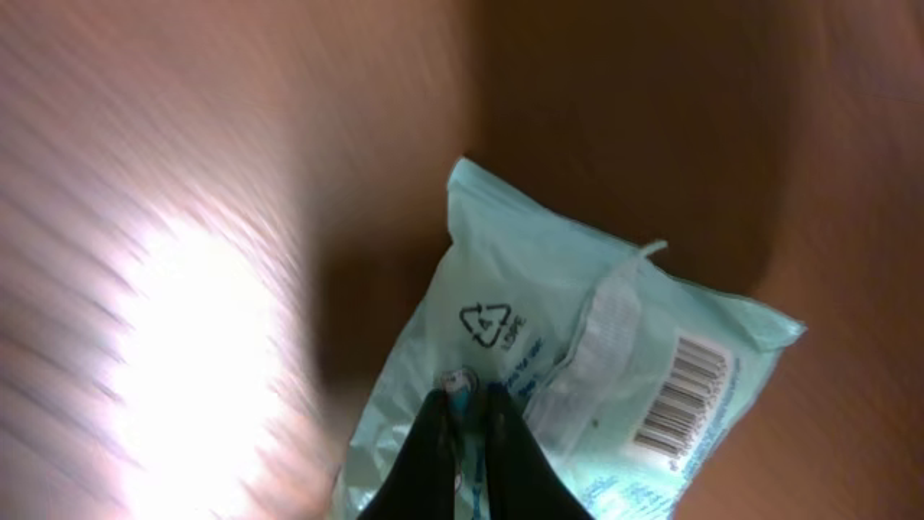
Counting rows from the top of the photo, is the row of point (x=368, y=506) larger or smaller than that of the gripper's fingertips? larger
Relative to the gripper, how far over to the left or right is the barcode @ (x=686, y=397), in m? 0.05 right
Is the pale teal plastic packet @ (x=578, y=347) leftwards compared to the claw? no
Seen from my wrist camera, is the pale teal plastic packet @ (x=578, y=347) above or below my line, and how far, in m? 0.01 up
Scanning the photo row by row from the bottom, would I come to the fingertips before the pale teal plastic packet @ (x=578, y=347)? yes
